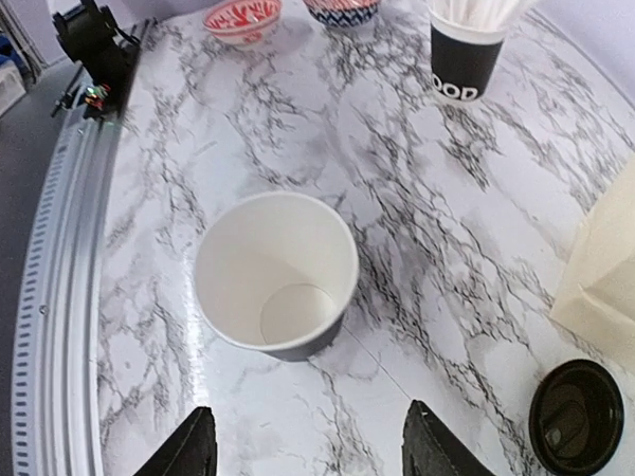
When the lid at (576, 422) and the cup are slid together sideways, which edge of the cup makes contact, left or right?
right

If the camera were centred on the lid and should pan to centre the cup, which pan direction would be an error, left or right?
right

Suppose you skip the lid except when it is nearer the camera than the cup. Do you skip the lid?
no

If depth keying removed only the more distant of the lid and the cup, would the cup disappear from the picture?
yes

